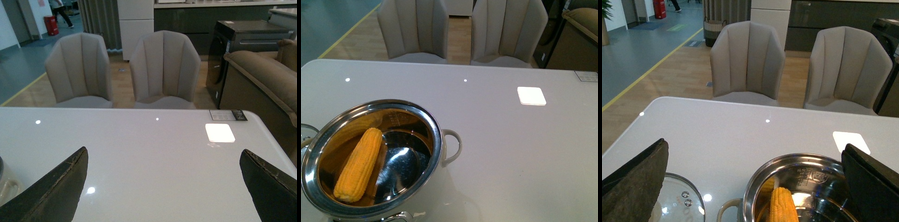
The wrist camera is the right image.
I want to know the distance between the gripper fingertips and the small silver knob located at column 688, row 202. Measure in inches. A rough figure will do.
It measures 17 inches.
